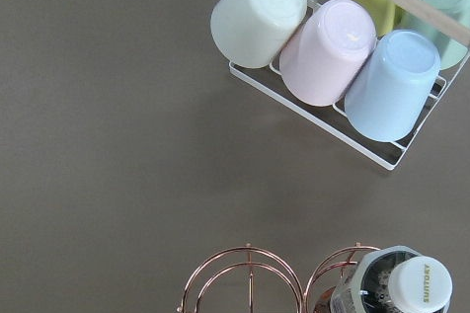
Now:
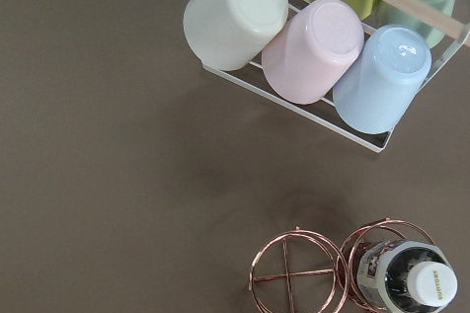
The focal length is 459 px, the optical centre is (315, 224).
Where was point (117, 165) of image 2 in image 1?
[140, 171]
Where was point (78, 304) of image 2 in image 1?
[99, 308]
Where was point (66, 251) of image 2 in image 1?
[89, 255]
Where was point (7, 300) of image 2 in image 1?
[32, 304]
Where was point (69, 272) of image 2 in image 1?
[92, 275]
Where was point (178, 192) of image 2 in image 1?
[198, 196]
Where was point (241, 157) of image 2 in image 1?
[261, 161]
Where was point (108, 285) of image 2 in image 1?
[128, 289]
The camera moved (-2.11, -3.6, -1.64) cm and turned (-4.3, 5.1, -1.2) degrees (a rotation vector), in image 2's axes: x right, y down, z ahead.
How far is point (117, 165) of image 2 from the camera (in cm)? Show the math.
Match in image 1: (140, 171)
Lens distortion: small
With the camera's turn undone = (140, 171) rotated by (4.3, -5.1, 1.2) degrees = (91, 129)
Shift in y = 129 − 165 = -36 px
Pixels from centre = 129 − 224 = -95 px
Depth = (focal length × move down − pixels from centre × move ahead) / shift = (459 × (-3.6) − (-95) × (-1.64)) / (-36) = (-1652.4 − 155.8) / (-36) = -1808.2 / (-36) = 50.2 cm
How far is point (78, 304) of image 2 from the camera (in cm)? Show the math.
Match in image 1: (99, 308)
Lens distortion: small
With the camera's turn undone = (99, 308) rotated by (4.3, -5.1, 1.2) degrees = (48, 271)
Shift in y = 271 − 304 = -33 px
Pixels from centre = 271 − 224 = 47 px
Depth = (focal length × move down − pixels from centre × move ahead) / shift = (459 × (-3.6) − 47 × (-1.64)) / (-33) = (-1652.4 − (-77.08)) / (-33) = -1575.32 / (-33) = 47.7 cm
